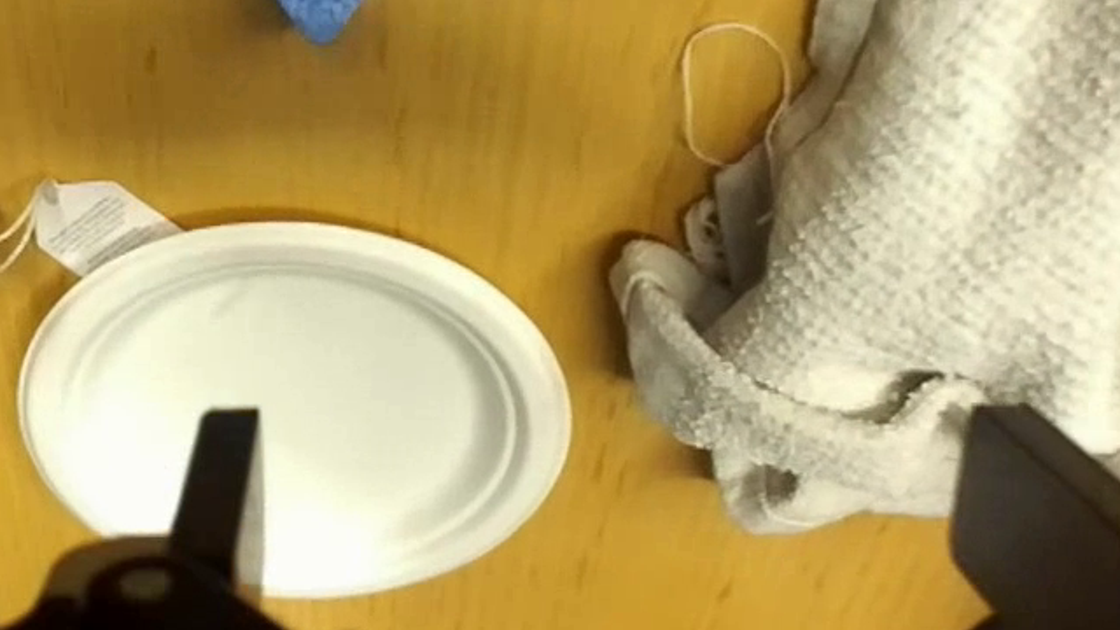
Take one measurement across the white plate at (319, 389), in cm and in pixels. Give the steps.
Actual span ≈ 16.7 cm
Opposite edges: (23, 359), (565, 459)
Span in pixels = sqrt((565 - 23)^2 + (459 - 359)^2) = 551 px
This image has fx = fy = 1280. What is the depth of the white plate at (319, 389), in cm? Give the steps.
Depth = focal length * actual span / span in pixels = 1280 * 16.7 / 551 = 38.8 cm
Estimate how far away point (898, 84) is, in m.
0.267
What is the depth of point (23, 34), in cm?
31.9
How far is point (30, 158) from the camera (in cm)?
34.5
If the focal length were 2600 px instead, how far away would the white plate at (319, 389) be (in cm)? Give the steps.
Depth = focal length * actual span / span in pixels = 2600 * 16.7 / 551 = 78.8 cm
